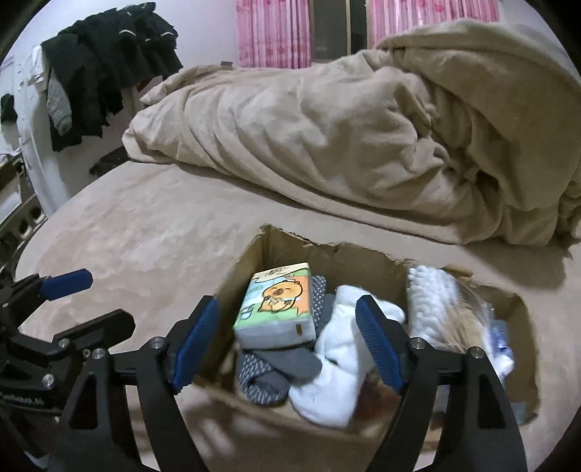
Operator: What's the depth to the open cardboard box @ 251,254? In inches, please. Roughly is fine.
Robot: 6
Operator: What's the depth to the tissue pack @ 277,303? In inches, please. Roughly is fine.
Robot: 5
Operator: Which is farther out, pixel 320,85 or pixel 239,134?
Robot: pixel 239,134
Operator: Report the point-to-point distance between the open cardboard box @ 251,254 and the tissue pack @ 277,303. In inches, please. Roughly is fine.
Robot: 2
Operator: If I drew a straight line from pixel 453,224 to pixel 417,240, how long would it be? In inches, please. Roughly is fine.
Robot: 3
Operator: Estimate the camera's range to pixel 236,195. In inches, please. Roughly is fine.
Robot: 14
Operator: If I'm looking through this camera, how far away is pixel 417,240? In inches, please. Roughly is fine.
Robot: 10
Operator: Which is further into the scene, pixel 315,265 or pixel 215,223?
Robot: pixel 215,223
